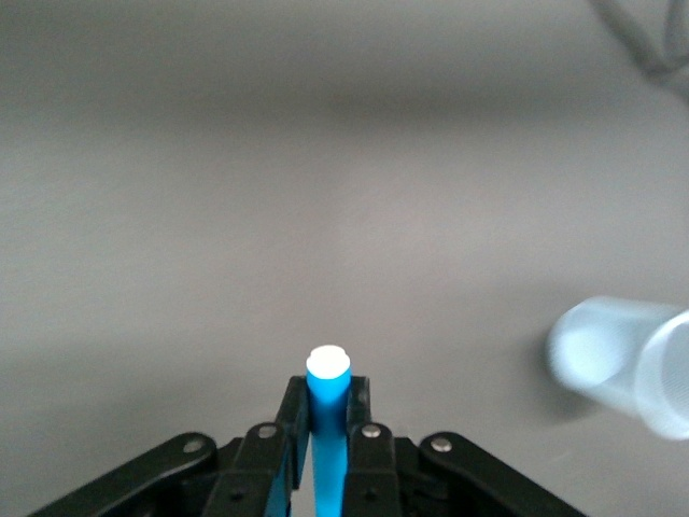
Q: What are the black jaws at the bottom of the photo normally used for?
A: They are used for gripping and holding objects.
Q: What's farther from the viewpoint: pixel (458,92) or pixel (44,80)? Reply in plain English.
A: Pixel (458,92) is farther.
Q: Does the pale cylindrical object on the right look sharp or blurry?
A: Blurry
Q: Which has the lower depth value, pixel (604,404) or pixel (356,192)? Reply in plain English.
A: Pixel (356,192) sits closer.
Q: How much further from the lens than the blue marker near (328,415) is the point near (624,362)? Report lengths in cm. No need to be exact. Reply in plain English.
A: My estimate is 15 cm.
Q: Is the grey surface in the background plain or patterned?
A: Plain
